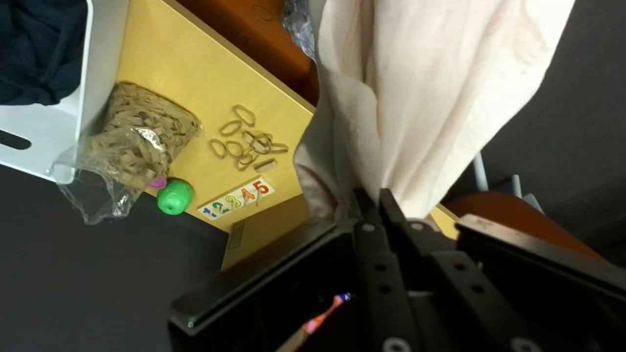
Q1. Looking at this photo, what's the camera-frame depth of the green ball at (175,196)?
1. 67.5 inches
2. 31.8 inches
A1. 2.

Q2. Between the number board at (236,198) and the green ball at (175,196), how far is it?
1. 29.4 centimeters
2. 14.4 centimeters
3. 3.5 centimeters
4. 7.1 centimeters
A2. 2.

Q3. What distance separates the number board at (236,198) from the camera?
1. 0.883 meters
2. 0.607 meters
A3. 1.

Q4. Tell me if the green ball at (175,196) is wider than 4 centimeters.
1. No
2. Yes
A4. 2.

